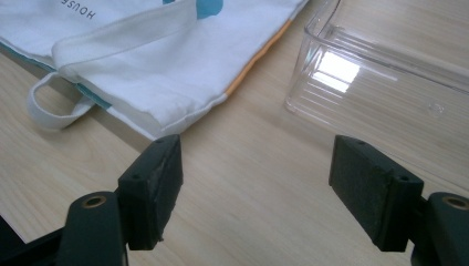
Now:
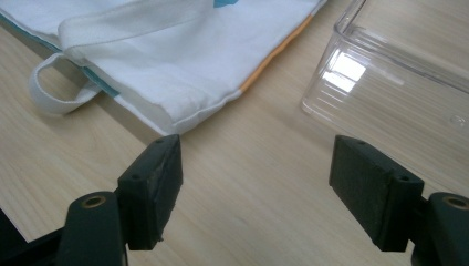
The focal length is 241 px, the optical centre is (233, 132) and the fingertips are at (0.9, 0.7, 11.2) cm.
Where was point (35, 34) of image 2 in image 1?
[32, 57]
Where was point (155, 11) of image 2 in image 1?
[140, 27]
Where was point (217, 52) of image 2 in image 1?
[201, 60]
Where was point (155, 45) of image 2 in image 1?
[143, 59]
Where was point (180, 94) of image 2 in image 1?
[168, 101]
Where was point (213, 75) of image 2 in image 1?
[199, 82]
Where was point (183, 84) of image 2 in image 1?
[170, 92]
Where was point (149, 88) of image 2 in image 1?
[139, 97]
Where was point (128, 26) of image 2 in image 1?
[117, 42]
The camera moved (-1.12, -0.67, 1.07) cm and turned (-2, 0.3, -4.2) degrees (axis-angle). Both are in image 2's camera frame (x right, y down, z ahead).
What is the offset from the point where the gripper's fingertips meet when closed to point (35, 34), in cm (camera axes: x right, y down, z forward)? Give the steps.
Match in image 1: (32, 57)
Lens distortion: small
With the camera's turn undone = (32, 57) rotated by (2, -0.3, 4.2) degrees = (34, 32)
Shift in y = 32 − 34 = -2 px, too small to triangulate
Depth ≈ 20.8 cm
Right of the camera = (x − centre x) × depth ÷ focal length = (35 − 233) × 20.8 ÷ 241 = -17.1 cm
Down from the camera = (y − centre y) × depth ÷ focal length = (34 − 132) × 20.8 ÷ 241 = -8.5 cm
Offset = (right, down, depth) − fingertips = (-17.1, -8.5, 20.8) − (0.9, 0.7, 11.2) = (-18.0, -9.2, 9.6) cm
Would the fingertips close on that exact spot? no
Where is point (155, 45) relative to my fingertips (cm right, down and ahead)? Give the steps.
Match in image 1: (143, 59)
Lens distortion: small
With the camera's turn undone = (143, 59) rotated by (2, -0.3, 4.2) degrees = (146, 43)
Shift in x = 146 − 155 = -9 px, too small to triangulate
Depth ≈ 20.8 cm
Right of the camera = (x − centre x) × depth ÷ focal length = (155 − 233) × 20.8 ÷ 241 = -6.7 cm
Down from the camera = (y − centre y) × depth ÷ focal length = (45 − 132) × 20.8 ÷ 241 = -7.5 cm
Offset = (right, down, depth) − fingertips = (-6.7, -7.5, 20.8) − (0.9, 0.7, 11.2) = (-7.6, -8.2, 9.6) cm
Would the fingertips close on that exact spot? no
